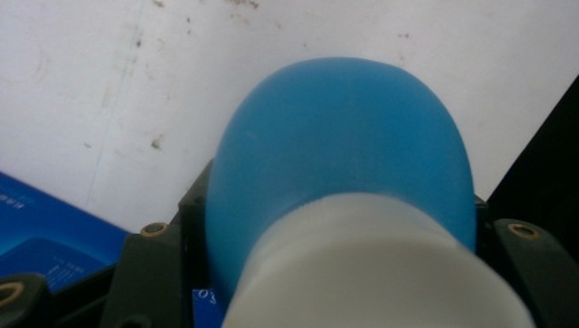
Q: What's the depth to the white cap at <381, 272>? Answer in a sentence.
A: It's about 54 millimeters away.
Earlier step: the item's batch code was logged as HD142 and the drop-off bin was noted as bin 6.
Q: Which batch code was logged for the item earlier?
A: The batch code logged earlier was HD142.
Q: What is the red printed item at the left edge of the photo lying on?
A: The printed item at the left edge is blue, not red, and it appears to be lying on the white surface.
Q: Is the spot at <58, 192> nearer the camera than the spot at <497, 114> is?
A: no
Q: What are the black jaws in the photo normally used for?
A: Gripping and holding things
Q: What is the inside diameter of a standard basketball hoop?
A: 18 inches (about 46 cm)
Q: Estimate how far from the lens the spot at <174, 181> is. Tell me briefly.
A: Around 242 millimeters.
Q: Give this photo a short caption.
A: Rounded object held over a marked surface
